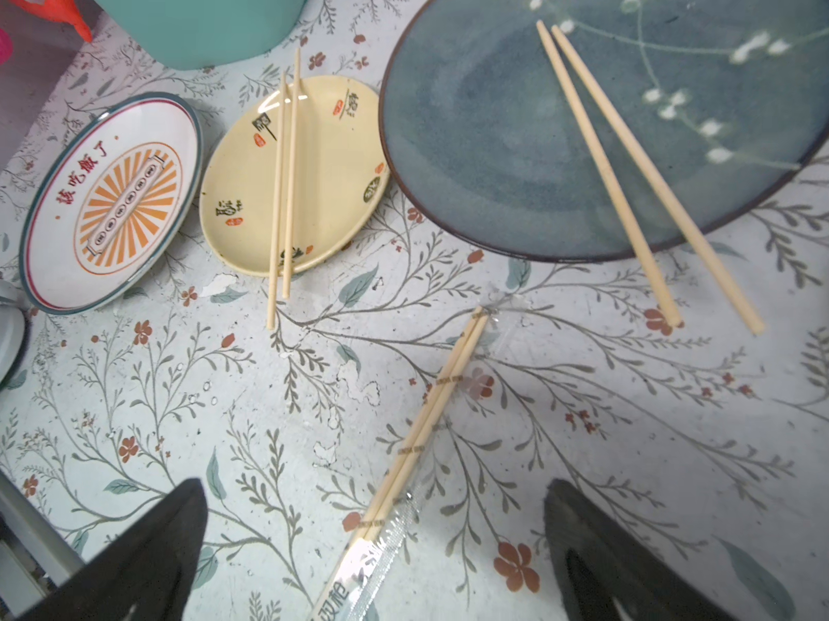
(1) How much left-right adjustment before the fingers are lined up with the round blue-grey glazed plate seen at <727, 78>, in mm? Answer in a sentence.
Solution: Compared with the fingertips, the round blue-grey glazed plate seen at <727, 78> sits off to the side by 179 mm right.
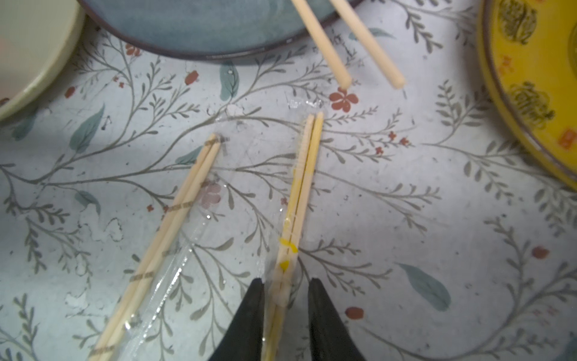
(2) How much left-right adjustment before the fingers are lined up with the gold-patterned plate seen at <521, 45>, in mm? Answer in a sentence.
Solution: Compared with the fingertips, the gold-patterned plate seen at <521, 45> sits off to the side by 117 mm right.
